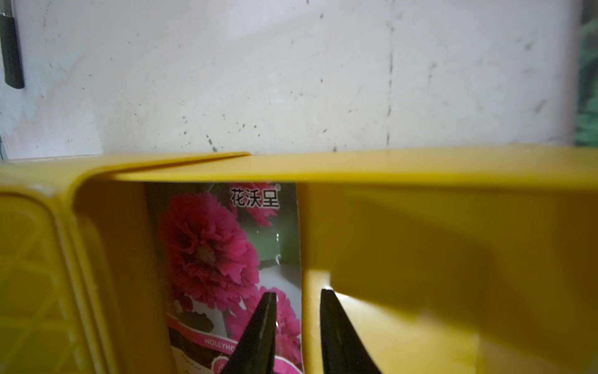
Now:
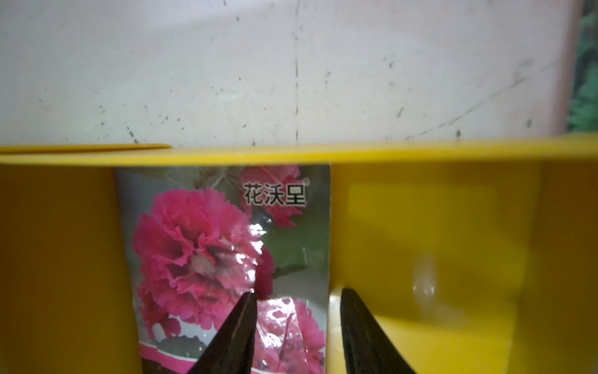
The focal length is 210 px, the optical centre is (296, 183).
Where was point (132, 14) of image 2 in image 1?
[214, 27]
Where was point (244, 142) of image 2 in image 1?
[324, 148]
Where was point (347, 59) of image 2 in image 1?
[461, 46]
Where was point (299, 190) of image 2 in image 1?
moved
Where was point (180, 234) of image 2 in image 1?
moved
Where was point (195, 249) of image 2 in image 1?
moved
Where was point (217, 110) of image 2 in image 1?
[295, 115]
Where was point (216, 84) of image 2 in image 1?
[296, 89]
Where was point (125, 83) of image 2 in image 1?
[205, 93]
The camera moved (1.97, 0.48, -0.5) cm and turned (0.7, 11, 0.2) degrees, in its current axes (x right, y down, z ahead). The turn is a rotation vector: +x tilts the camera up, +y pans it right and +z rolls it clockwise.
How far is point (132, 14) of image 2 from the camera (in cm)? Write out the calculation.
Same point in image 1: (214, 27)
Lens distortion: small, but non-square pixels can throw off triangulation
Depth by eye ≈ 10.9 cm
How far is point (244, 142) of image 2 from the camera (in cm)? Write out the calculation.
Same point in image 1: (324, 148)
Lens distortion: small
Without the rotation = (324, 148) rotated by (-0.7, -11, -0.2) degrees = (283, 151)
Disparity in x = 283 − 244 = 39 px
Pixels from centre = 283 − 296 = -13 px
Depth = (focal length × move right − pixels from centre × move ahead) ÷ disparity = (210 × 1.97 − (-13) × (-0.5)) ÷ 39 = (413.7 − 6.5) ÷ 39 = 407.2 ÷ 39 = 10.4 cm
